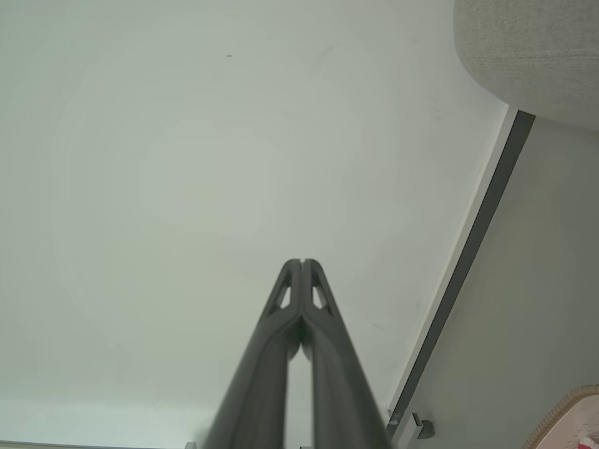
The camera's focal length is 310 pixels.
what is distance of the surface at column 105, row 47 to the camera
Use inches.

20.4 inches

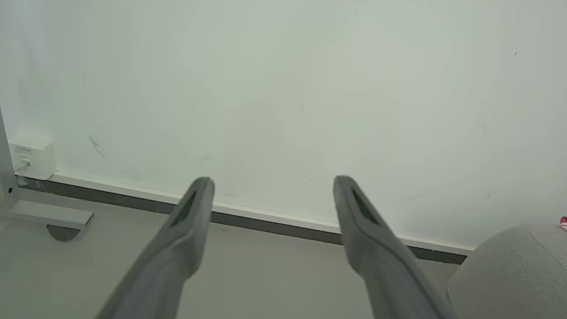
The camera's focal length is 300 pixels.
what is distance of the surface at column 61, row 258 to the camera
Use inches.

23.9 inches

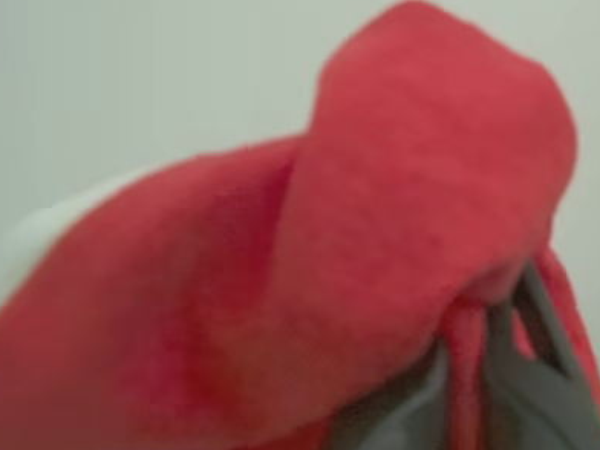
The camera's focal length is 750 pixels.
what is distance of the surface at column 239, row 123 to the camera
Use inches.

24.0 inches

